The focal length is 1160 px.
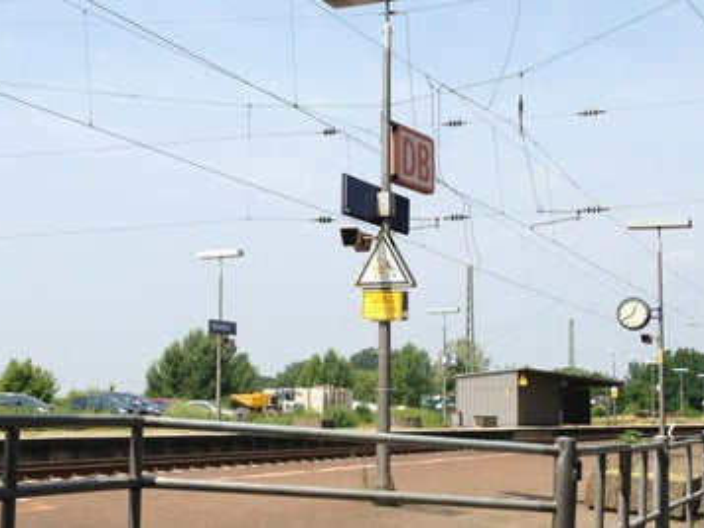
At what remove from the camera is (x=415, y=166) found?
14472 millimetres

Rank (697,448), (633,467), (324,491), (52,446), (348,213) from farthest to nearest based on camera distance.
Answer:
(52,446), (348,213), (697,448), (633,467), (324,491)

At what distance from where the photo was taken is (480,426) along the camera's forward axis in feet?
158

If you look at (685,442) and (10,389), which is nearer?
(685,442)

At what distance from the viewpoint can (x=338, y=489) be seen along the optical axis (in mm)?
5405

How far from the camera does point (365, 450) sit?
25733 millimetres

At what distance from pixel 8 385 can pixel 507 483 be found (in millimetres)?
55853

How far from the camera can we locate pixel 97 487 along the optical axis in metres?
5.63

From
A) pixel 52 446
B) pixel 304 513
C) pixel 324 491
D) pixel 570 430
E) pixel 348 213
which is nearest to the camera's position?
pixel 324 491

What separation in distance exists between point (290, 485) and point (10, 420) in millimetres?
1441

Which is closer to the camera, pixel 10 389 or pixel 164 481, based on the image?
pixel 164 481

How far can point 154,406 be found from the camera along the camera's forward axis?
56032mm

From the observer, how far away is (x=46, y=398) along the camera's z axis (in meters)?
65.0

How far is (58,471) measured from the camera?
18576mm

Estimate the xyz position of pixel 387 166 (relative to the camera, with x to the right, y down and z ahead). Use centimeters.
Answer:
(43, -119, 1415)

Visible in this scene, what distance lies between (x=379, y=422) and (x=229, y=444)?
43.9 ft

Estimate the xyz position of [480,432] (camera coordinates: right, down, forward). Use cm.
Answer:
(414, 544, 3734)

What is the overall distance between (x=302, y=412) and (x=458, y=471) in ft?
97.1

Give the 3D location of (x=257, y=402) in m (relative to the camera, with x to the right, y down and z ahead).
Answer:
(-4.99, 7.34, 61.32)

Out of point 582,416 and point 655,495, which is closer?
point 655,495

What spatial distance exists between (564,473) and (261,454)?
21.4 metres

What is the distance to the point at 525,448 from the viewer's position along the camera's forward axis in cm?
508

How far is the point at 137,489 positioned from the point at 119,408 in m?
45.2
